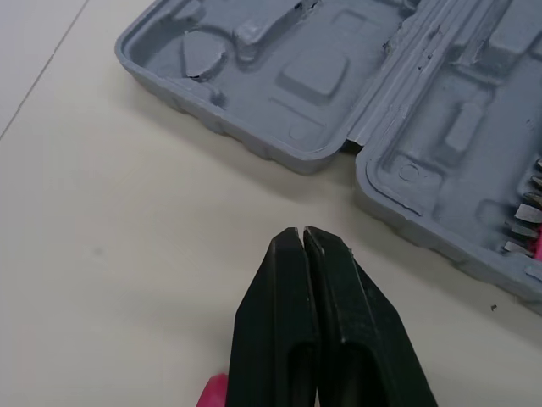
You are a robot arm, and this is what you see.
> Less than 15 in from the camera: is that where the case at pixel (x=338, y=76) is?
yes
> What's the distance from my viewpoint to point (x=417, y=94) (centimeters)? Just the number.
13.9
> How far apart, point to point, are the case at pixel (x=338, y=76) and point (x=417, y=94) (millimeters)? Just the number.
37
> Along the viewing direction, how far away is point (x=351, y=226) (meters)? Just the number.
0.137
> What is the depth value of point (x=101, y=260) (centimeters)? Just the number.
14.2
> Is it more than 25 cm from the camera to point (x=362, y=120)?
no
